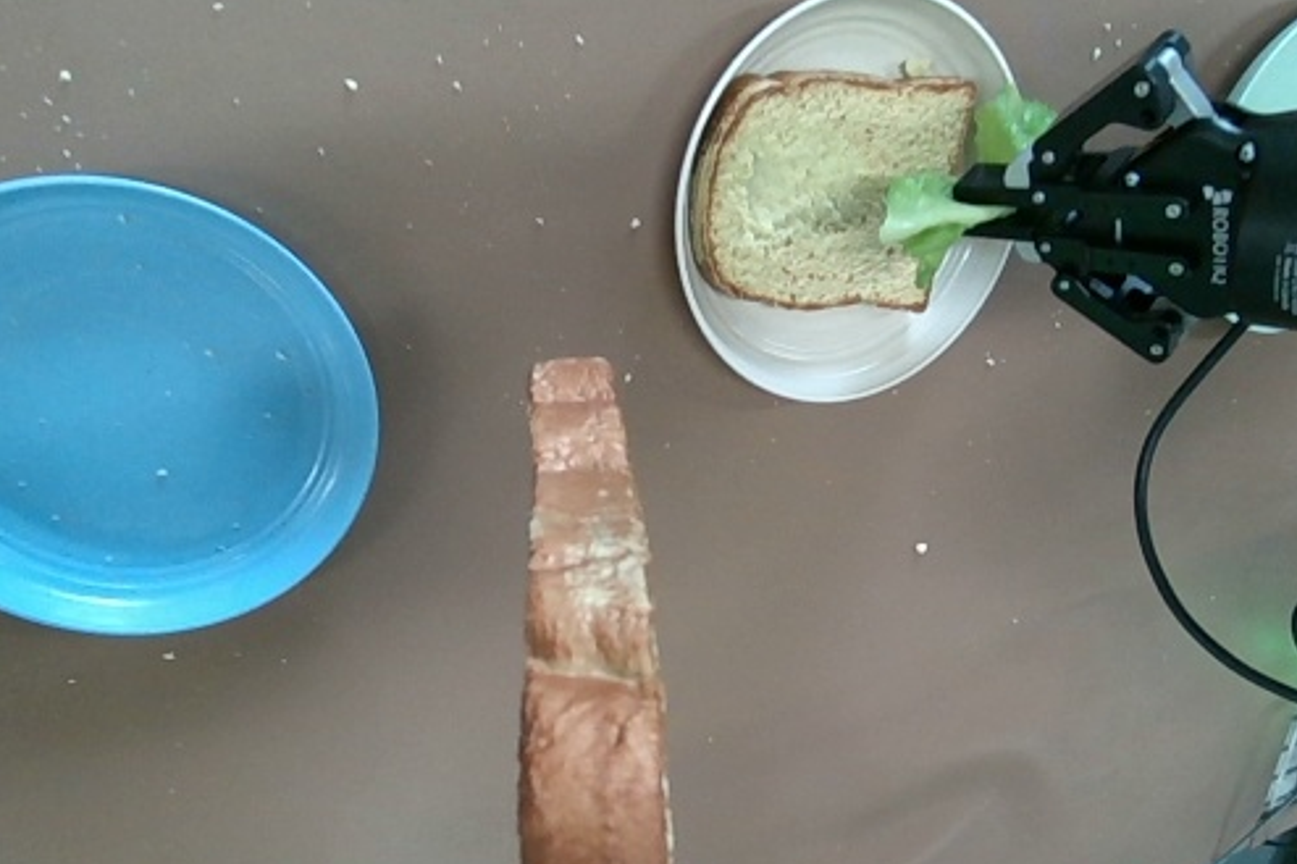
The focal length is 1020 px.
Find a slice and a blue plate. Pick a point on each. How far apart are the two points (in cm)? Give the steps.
Slice: pixel (807, 145), depth ≈ 47.2 cm
Blue plate: pixel (106, 400), depth ≈ 42.2 cm
Difference across the image ≈ 32.5 cm
Depth difference = 47.2 − 42.2 = 5.0 cm
Total distance = √(difference across the image² + depth difference²) = √(32.5² + 5.0²) = 32.9 cm
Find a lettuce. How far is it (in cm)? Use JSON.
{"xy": [928, 221], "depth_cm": 47.9}
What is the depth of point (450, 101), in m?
0.424
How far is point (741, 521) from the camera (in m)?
0.590
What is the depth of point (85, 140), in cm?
38.1
